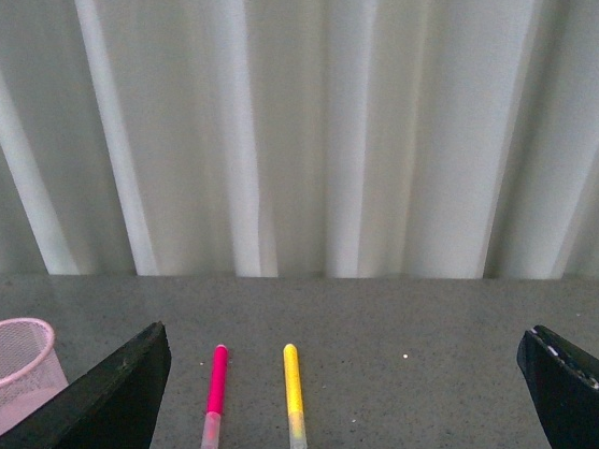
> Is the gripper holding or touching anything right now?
No, it doesn't appear to be holding anything.
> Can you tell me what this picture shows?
A dark grey surface in front of a pale grey curtain holds a pink cup at the left edge and two slim pen-like sticks, one pink and one yellow, with black gripper fingers visible on either side.
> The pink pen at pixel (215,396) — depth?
16.8 inches.
